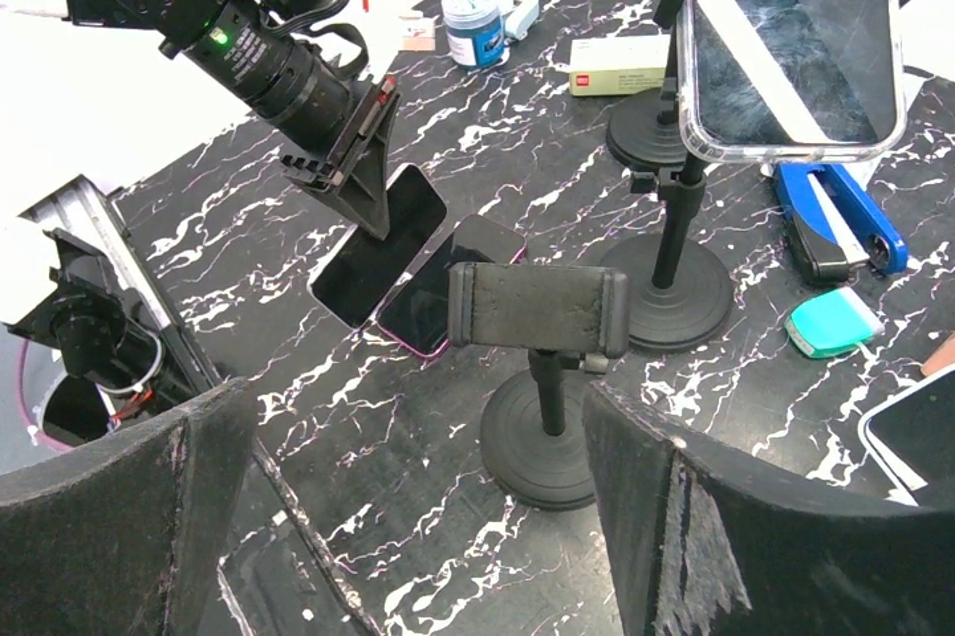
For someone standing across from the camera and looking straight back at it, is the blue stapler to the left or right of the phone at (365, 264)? Left
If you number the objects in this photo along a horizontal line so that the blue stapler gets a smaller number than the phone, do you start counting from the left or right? Right
